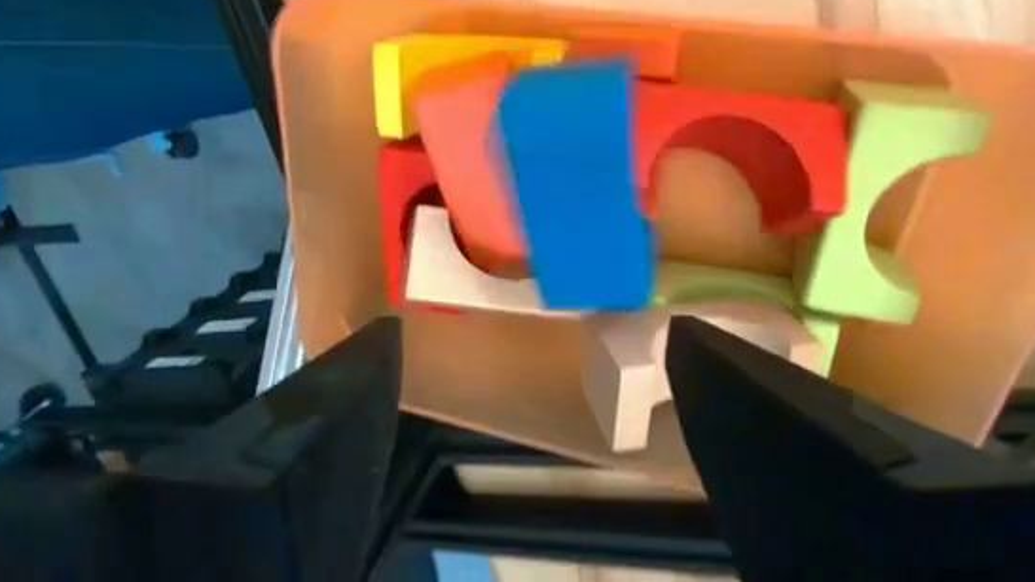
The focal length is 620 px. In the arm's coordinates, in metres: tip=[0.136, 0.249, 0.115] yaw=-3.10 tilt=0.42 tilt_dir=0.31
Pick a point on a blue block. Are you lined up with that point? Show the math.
Blue block: at (575, 184)
Going straight down, the gripper lands at: (618, 214)
Offset right in the picture ~ -0.011 m
Offset up in the picture ~ 0.006 m
Picture right, in the arm's axes = (cos(yaw), sin(yaw)) = (cos(-3.10), sin(-3.10)) = (-0.999, -0.042)
Picture up, in the arm's axes = (-sin(yaw), cos(yaw)) = (0.042, -0.999)
Move = offset right * picture right + offset up * picture up = -0.011 * (-0.999, -0.042) + 0.006 * (0.042, -0.999) = (0.011, -0.006) m
New position = tip + move = (0.136, 0.249) + (0.011, -0.006) = (0.147, 0.243) m
Length of the move = sqrt(0.011**2 + (-0.006)**2) = 0.013 m
Lined up (within 0.02 m)? 0.013 < 0.02, so yes
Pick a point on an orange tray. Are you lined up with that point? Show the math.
Orange tray: at (309, 241)
Going straight down, the gripper lands at: (618, 214)
Offset right in the picture ~ -0.093 m
Offset up in the picture ~ -0.023 m
Picture right, in the arm's axes = (cos(yaw), sin(yaw)) = (cos(-3.10), sin(-3.10)) = (-0.999, -0.042)
Picture up, in the arm's axes = (-sin(yaw), cos(yaw)) = (0.042, -0.999)
Move = offset right * picture right + offset up * picture up = -0.093 * (-0.999, -0.042) + (-0.023) * (0.042, -0.999) = (0.092, 0.027) m
New position = tip + move = (0.136, 0.249) + (0.092, 0.027) = (0.228, 0.276) m
Length of the move = sqrt(0.092**2 + 0.027**2) = 0.096 m
Lined up (within 0.02 m)? 0.096 >= 0.02, so no
